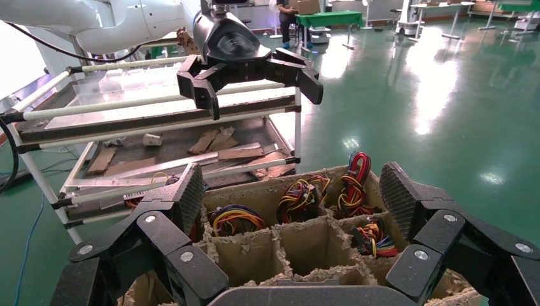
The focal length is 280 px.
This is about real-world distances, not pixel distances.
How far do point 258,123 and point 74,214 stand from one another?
1.099m

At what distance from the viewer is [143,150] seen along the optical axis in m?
1.596

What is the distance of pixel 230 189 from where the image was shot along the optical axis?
46.2 centimetres

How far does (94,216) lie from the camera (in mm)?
1212

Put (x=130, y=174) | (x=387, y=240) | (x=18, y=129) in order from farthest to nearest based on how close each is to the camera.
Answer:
(x=130, y=174)
(x=18, y=129)
(x=387, y=240)

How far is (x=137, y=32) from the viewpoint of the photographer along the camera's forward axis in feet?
1.762

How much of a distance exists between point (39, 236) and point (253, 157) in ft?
4.414

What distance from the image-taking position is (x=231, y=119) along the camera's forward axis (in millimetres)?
1139

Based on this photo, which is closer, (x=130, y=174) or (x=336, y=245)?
(x=336, y=245)

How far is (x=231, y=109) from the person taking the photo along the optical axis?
1.134m

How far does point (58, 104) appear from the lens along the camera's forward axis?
48.13 inches

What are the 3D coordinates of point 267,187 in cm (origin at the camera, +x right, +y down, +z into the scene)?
(-0.8, 5.4, 47.4)

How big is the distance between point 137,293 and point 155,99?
2.749ft

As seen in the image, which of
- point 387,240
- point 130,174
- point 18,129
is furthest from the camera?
point 130,174

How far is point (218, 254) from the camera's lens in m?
0.395

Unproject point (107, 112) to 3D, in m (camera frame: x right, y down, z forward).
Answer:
(-0.661, -0.175, 1.108)

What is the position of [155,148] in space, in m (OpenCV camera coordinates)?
(-0.683, -0.046, 1.620)

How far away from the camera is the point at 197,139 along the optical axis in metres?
1.683

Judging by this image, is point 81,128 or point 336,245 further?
point 81,128

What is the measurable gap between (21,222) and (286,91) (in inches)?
71.59

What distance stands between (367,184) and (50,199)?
4.076ft

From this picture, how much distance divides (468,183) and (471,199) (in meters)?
0.167

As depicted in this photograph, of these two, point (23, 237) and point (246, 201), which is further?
point (23, 237)
